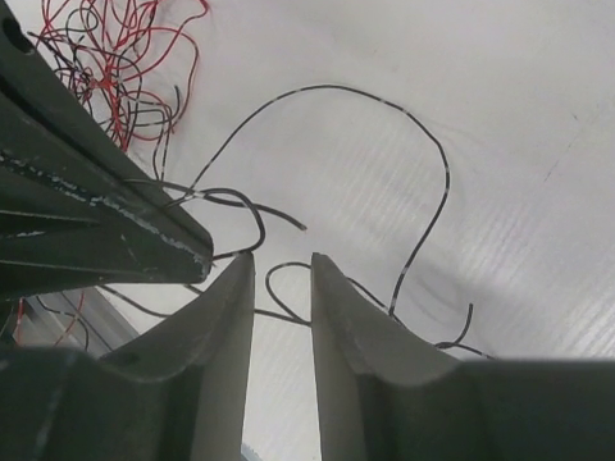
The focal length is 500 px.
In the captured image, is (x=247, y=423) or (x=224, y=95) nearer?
(x=247, y=423)

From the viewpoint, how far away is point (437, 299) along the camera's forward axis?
0.235 metres

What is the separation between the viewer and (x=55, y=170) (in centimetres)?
11.3

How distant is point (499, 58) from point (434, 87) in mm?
31

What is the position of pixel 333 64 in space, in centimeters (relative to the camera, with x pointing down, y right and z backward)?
(-9.0, 1.4, -26.8)

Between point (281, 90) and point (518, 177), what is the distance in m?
0.134

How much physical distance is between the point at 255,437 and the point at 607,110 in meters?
0.229

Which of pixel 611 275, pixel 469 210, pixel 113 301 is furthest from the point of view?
pixel 113 301

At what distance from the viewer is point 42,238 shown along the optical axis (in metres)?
0.134

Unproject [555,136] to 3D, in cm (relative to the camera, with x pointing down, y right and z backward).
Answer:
(-4.1, 10.8, -22.1)

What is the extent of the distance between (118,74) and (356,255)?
0.211 metres

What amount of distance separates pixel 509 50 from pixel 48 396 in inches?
9.71

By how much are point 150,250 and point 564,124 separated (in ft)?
0.599

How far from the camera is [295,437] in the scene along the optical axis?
0.258 metres

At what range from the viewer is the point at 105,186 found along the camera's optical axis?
12.4 cm

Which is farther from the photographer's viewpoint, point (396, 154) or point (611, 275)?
point (396, 154)

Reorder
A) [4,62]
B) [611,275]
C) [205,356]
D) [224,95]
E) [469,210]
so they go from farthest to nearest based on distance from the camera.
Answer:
[224,95] > [469,210] > [611,275] > [4,62] > [205,356]

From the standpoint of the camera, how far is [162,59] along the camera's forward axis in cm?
31.9

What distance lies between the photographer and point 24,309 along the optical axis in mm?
353

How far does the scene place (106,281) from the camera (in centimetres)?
14.4

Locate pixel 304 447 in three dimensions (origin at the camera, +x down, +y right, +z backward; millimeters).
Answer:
(110, -2, -255)

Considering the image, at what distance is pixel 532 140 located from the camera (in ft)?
0.737

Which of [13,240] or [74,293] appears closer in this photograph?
[13,240]
